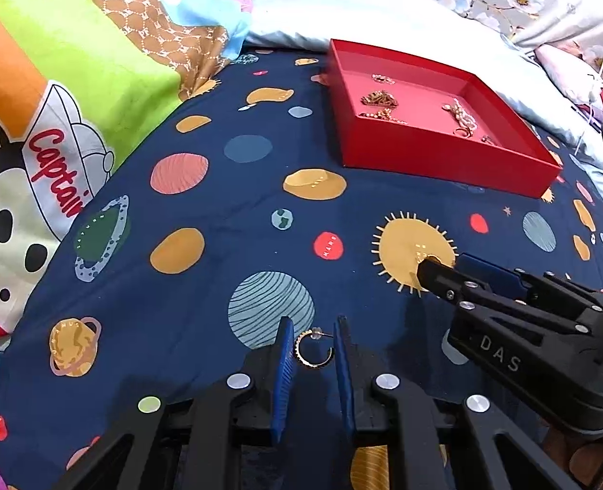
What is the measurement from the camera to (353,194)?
0.219 m

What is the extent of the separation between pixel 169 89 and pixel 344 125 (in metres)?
0.192

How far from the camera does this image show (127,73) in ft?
0.666

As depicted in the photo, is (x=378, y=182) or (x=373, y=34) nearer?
(x=378, y=182)

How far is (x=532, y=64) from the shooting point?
0.765 metres

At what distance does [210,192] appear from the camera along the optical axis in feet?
0.679

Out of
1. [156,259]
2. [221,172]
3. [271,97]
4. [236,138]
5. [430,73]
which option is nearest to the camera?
[156,259]

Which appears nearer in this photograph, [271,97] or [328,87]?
[271,97]

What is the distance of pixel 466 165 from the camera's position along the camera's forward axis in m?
0.226

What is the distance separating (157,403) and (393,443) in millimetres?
62

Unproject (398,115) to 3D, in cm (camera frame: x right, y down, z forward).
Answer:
(11.1, -15.1, 30.8)

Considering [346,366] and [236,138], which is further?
[236,138]

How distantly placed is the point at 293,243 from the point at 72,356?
6.14 inches

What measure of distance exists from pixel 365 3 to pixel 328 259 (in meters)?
0.942

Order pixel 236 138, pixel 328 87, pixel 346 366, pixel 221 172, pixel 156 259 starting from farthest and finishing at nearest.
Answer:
pixel 328 87 > pixel 236 138 > pixel 221 172 > pixel 156 259 > pixel 346 366

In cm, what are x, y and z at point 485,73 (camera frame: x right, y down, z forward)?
(35.7, -33.9, 42.7)

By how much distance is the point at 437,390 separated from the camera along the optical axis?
0.460 ft

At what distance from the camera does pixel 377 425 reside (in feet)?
0.208

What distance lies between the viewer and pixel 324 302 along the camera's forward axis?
0.548 feet

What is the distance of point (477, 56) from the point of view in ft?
1.723

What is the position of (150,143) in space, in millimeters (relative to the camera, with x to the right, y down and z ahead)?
(-141, -94, 239)

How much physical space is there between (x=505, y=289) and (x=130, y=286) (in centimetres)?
22.4

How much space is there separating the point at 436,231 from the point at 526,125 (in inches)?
8.95
